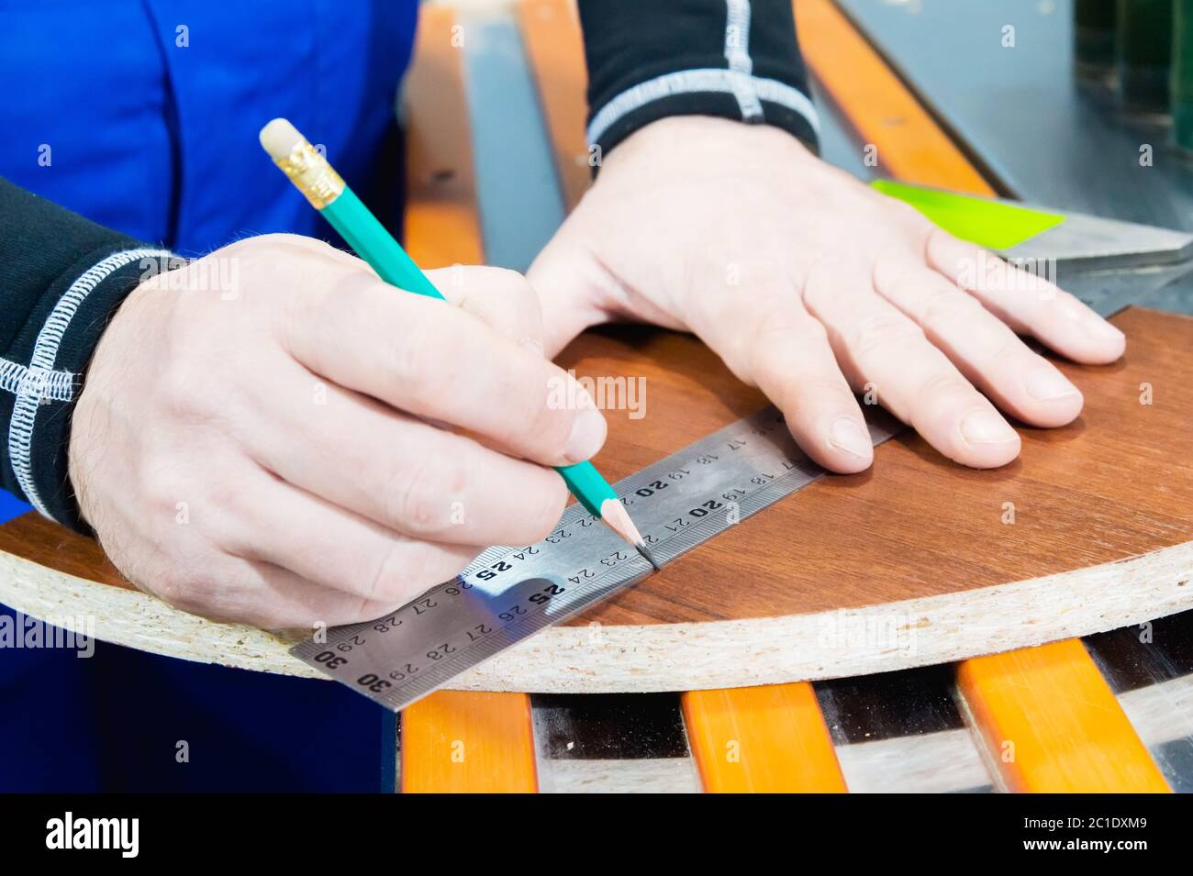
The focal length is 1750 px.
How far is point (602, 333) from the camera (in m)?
0.53
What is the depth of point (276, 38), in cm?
55.5
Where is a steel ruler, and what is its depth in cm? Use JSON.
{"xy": [572, 564], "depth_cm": 41.2}
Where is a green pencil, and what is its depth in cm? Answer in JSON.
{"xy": [410, 280], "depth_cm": 35.7}
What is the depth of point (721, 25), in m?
0.58
